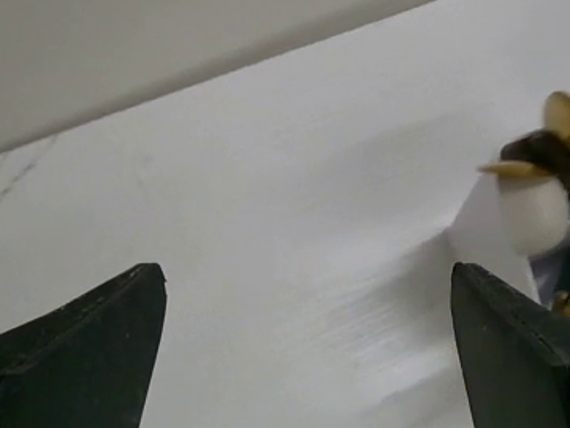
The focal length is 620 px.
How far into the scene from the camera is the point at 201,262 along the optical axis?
441 mm

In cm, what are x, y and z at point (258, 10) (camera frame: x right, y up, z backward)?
(-1.8, 14.7, -44.9)

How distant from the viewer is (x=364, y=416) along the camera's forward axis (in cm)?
40.4

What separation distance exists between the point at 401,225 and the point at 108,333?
0.352m

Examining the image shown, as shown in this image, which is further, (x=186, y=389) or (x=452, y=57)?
(x=452, y=57)

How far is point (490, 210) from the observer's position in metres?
0.346

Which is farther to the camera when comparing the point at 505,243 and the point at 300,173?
the point at 300,173

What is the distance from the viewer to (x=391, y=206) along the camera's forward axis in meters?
0.453

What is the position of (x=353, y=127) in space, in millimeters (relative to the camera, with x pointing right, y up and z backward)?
(53, 66, -475)

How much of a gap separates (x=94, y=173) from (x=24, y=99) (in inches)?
2.73

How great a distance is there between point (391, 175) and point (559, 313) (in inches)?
6.41

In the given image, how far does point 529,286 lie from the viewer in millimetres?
328

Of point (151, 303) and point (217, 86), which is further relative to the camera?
point (217, 86)

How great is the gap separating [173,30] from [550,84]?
11.70 inches

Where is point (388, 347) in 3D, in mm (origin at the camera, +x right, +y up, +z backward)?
(71, -91, -419)

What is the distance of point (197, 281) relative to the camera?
43.7 cm

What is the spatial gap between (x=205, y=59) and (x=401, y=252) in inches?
8.18

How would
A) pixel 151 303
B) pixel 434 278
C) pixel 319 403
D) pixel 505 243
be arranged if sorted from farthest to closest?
pixel 434 278 > pixel 319 403 > pixel 505 243 > pixel 151 303

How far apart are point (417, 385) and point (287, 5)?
11.26 inches

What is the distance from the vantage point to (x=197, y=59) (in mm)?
472

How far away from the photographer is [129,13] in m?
0.397

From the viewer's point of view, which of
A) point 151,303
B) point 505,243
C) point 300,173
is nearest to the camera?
point 151,303

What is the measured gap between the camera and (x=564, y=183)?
0.970ft
